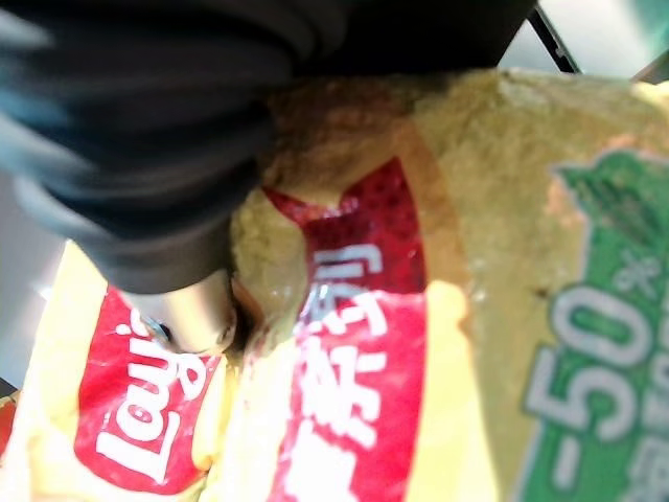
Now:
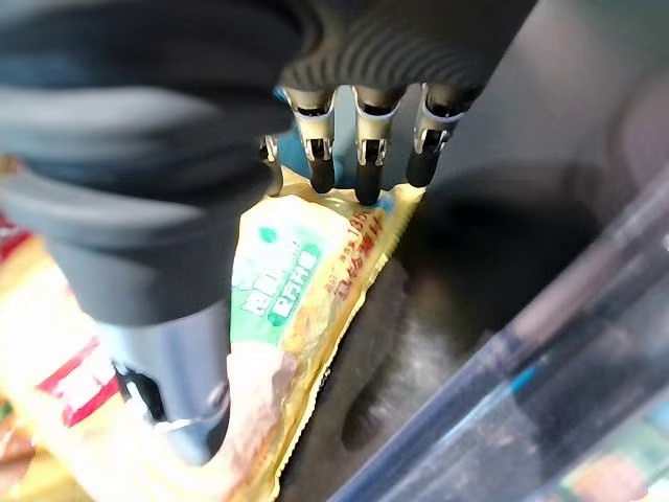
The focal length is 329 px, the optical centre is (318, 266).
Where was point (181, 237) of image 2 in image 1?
on the gripper
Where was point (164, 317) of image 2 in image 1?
on the gripper
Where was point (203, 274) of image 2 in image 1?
on the gripper
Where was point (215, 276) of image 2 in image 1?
on the gripper
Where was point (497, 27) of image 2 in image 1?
on the gripper
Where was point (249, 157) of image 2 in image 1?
on the gripper
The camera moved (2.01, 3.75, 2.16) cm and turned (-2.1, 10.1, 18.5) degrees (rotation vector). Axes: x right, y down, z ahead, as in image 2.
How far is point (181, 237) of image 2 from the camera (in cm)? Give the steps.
Match in image 1: it moves with the camera, so can't triangulate
Depth by eye: about 5.5 cm
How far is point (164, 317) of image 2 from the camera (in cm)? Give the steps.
Match in image 1: it moves with the camera, so can't triangulate
Depth by eye: about 6.4 cm
